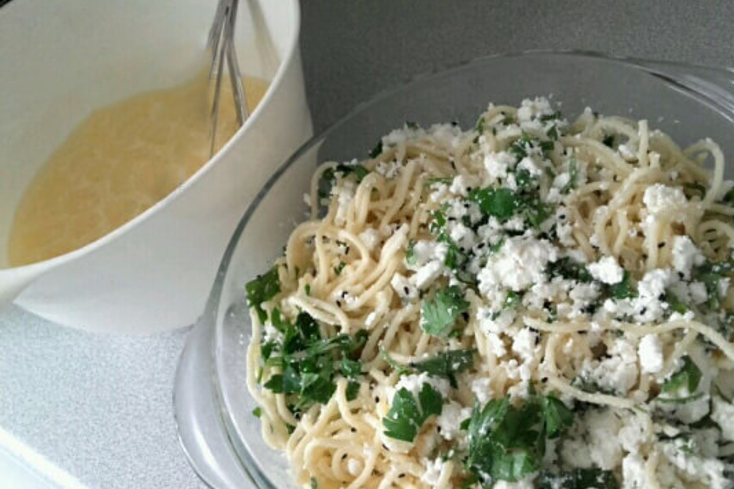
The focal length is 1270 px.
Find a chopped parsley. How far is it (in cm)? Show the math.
Position in the image: (511, 438)
Opposite edges: (466, 482), (561, 402)
Apparent size = sqrt((561 - 466)^2 + (482 - 402)^2) = 124 px
Actual size: about 4.6 cm
Distance from the camera = focal length * actual size / apparent size = 1270 * 4.6 / 124 = 47.1 cm
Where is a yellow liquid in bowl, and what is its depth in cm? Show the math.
Position in the image: (121, 165)
Opposite edges: (8, 245), (254, 77)
Apparent size = sqrt((254 - 8)^2 + (245 - 77)^2) = 298 px
Actual size: about 14.0 cm
Distance from the camera = focal length * actual size / apparent size = 1270 * 14.0 / 298 = 59.7 cm
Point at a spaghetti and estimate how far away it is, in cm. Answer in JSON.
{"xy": [523, 338], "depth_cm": 48.6}
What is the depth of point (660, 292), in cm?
48.1
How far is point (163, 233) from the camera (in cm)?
51.6
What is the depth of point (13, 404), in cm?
60.6
